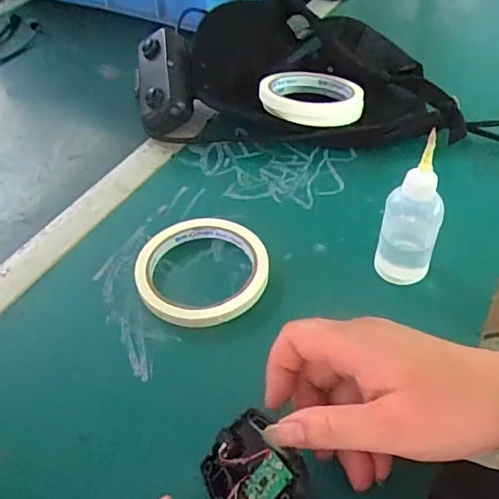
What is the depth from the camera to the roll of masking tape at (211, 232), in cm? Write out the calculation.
Edge pixels: (134, 272), (269, 272)
Actual span across the line of sight ≈ 9.9 cm
Span in pixels = 269 - 134 = 135 px
Focal length ≈ 530 px
Depth = focal length × actual span / span in pixels = 530 × 9.9 / 135 = 38.9 cm
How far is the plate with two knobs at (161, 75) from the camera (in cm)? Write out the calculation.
Edge pixels: (159, 29), (169, 133)
Actual span across the line of sight ≈ 10.1 cm
Span in pixels = √((169 - 159)² + (133 - 29)²) = 104 px
Depth = focal length × actual span / span in pixels = 530 × 10.1 / 104 = 51.5 cm
